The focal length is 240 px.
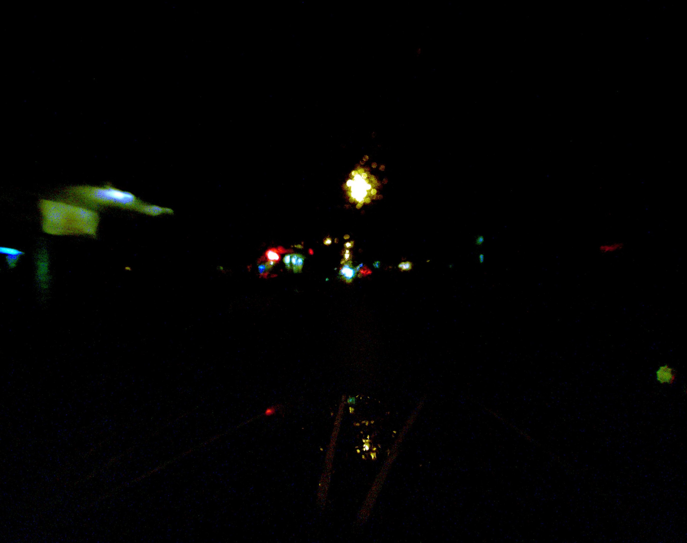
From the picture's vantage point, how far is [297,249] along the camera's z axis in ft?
98.7

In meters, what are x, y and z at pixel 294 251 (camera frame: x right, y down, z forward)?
(-5.29, -2.35, 25.38)

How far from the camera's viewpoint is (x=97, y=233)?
7.01m

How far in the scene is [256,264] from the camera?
19153 millimetres

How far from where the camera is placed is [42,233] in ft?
18.9

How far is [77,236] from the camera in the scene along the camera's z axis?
21.4ft

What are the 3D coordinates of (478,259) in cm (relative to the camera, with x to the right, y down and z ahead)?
(971, -109, 1751)

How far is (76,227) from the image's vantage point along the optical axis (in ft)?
21.4

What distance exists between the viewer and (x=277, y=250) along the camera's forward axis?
2245 cm

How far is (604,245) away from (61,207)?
56.3ft

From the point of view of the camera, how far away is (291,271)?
31.5 meters

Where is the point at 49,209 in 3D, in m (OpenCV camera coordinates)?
(-7.23, -1.57, 5.90)

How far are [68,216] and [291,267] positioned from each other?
25014 millimetres

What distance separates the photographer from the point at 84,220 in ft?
21.9
